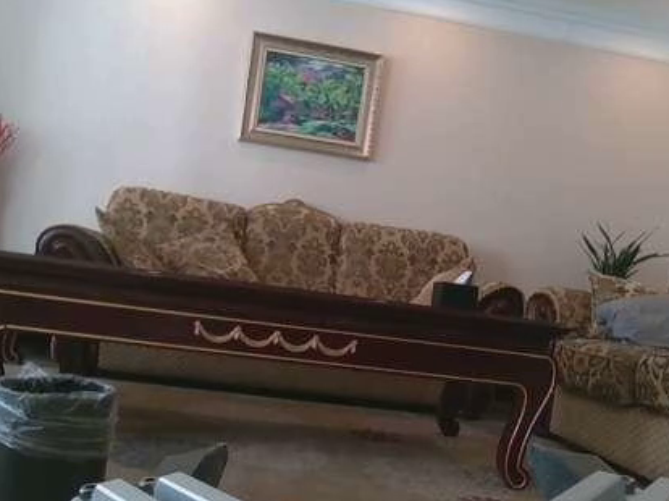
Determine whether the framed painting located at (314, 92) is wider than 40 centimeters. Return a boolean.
true
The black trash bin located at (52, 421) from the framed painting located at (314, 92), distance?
~309 centimeters
